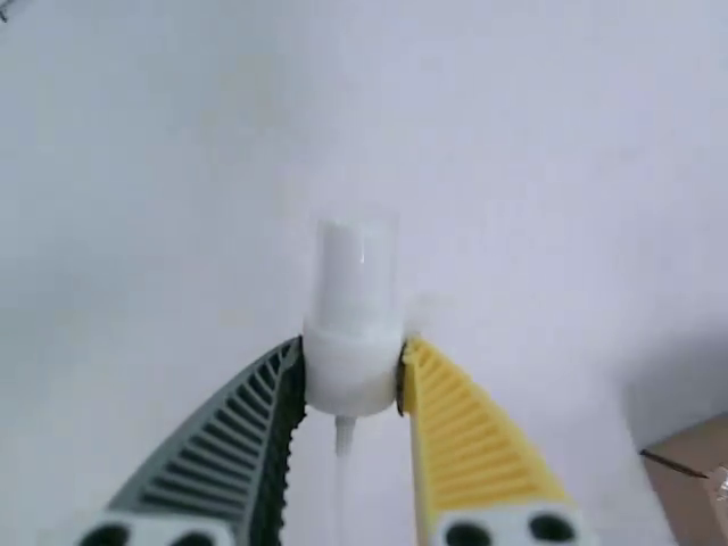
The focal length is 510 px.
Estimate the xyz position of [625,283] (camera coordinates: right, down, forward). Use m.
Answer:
(0.134, 0.005, 0.265)

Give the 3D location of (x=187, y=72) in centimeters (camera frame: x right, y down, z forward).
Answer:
(-9.7, -10.9, 28.0)

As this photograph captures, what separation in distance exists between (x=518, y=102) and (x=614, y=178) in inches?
2.56

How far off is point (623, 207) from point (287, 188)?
0.178 meters

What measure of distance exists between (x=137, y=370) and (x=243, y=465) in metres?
0.193

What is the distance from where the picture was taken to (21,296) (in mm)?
263

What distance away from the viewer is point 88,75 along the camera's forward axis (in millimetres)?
280

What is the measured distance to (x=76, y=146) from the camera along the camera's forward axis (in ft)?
0.902

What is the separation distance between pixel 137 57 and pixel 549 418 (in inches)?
11.35

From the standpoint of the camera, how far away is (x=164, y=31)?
0.284 metres

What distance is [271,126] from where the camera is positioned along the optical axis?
0.906 ft

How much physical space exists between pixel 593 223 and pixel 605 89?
76mm

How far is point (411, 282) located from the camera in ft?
0.868

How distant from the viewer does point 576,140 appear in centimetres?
27.6

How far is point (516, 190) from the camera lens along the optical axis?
0.271 meters

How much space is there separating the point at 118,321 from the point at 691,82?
333 millimetres

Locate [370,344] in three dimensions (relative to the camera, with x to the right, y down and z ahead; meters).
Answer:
(0.001, 0.017, 0.123)

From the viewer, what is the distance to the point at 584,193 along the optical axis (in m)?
0.272
